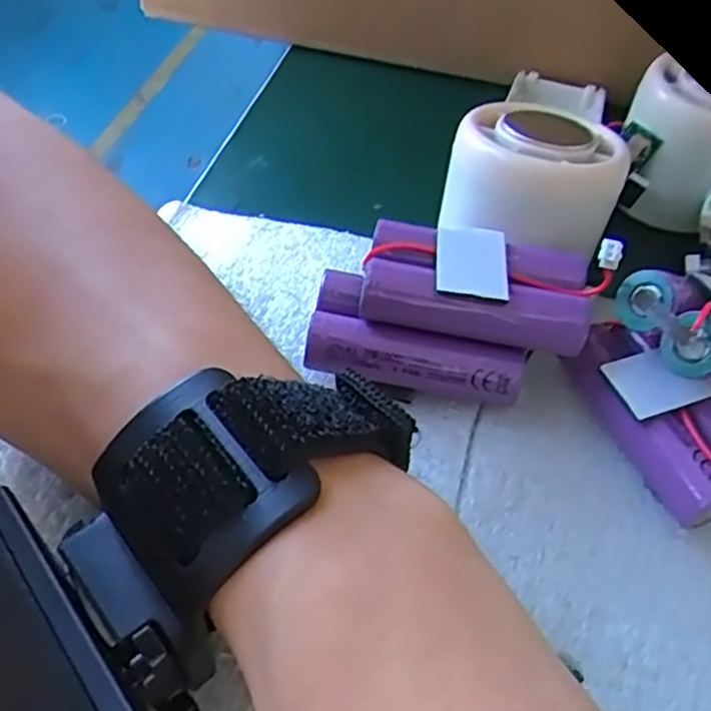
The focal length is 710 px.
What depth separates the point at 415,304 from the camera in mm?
206

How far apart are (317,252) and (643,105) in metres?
0.145

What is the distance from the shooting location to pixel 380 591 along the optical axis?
113 millimetres

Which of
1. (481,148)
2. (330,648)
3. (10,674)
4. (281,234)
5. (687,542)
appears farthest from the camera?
(281,234)

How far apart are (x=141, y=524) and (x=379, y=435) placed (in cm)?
4.9

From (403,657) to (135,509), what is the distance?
0.055 metres

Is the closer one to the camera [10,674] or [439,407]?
[10,674]

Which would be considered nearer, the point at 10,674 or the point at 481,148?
the point at 10,674

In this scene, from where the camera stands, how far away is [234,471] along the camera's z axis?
0.406 feet

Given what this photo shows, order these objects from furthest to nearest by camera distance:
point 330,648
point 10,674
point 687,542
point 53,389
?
point 687,542
point 53,389
point 10,674
point 330,648

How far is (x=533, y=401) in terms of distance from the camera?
8.94 inches

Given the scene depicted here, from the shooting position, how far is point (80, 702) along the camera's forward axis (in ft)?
0.410

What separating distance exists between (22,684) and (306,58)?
0.372 meters

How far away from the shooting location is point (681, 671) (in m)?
0.176

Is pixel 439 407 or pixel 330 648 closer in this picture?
pixel 330 648

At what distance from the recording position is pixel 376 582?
113mm

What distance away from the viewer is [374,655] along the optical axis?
0.348 feet

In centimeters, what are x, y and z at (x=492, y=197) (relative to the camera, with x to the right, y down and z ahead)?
(4.4, -5.1, 23.0)

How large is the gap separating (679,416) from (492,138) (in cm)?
10.1

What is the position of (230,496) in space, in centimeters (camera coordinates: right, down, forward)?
(-2.1, 2.4, 12.1)

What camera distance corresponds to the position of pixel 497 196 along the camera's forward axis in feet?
0.749

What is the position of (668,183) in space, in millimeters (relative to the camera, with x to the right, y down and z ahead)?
(126, -69, 285)

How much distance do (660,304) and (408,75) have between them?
0.236 meters
